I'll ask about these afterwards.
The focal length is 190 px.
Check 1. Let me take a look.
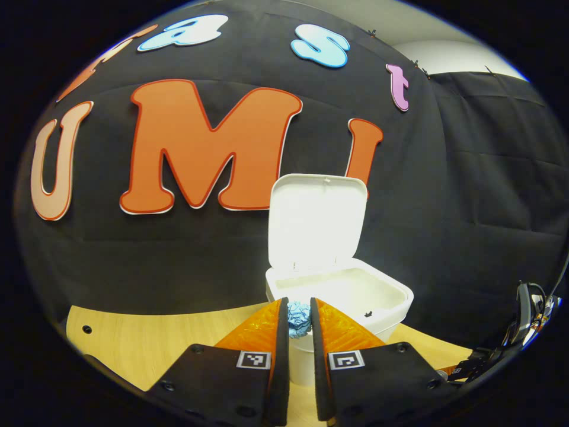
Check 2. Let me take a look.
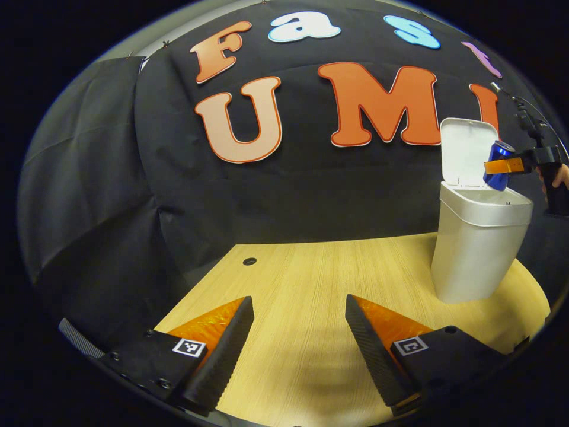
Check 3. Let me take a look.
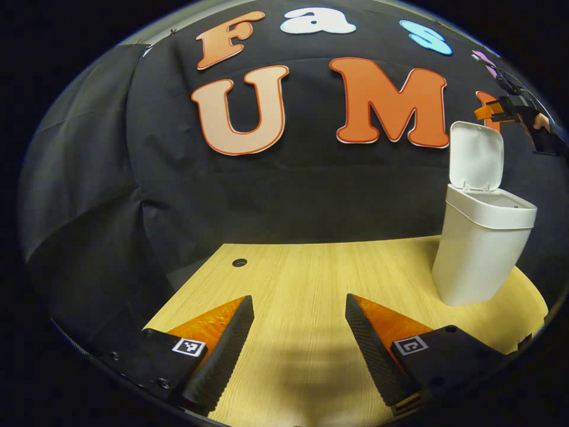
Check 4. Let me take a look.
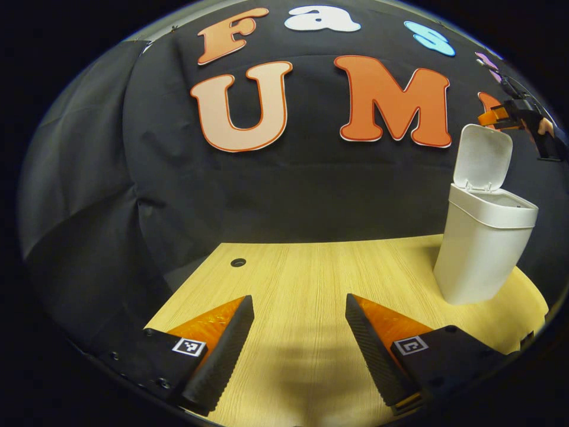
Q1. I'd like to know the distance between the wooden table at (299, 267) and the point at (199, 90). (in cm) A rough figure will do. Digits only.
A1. 66

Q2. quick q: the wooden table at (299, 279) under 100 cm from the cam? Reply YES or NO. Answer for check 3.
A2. YES

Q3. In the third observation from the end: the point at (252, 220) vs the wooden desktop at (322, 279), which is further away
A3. point at (252, 220)

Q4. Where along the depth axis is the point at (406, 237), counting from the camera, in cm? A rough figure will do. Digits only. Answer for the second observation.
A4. 60

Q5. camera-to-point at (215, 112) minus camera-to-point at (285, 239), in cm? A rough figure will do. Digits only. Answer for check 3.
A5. -22

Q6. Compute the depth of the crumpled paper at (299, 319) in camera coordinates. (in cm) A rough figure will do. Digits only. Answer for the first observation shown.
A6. 11

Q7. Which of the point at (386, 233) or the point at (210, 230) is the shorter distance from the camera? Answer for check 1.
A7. point at (210, 230)

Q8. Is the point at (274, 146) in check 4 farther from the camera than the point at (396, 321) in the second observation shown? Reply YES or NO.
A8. YES

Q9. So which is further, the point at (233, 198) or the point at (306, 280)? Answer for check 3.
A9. point at (233, 198)

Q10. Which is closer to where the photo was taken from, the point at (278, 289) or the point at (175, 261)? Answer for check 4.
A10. point at (278, 289)

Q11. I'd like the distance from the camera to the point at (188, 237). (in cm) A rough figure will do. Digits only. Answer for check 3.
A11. 62

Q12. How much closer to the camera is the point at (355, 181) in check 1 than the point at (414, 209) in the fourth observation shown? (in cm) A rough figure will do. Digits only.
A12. 20

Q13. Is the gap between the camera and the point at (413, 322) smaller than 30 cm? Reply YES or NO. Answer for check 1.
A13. NO

